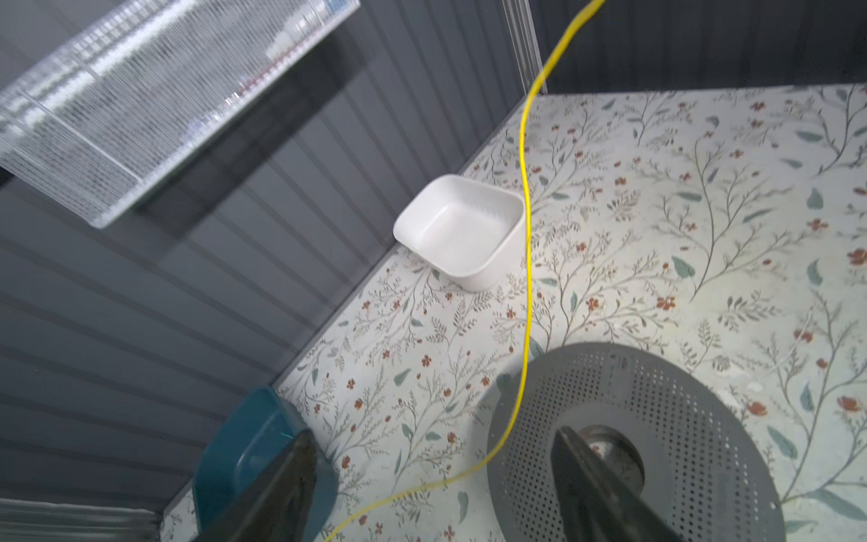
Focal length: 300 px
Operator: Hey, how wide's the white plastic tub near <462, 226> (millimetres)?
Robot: about 168 millimetres
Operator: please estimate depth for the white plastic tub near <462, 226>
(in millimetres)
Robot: about 589 millimetres
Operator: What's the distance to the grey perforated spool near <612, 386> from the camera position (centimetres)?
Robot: about 27.4 centimetres
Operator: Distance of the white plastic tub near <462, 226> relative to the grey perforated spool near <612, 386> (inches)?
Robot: about 14.8 inches
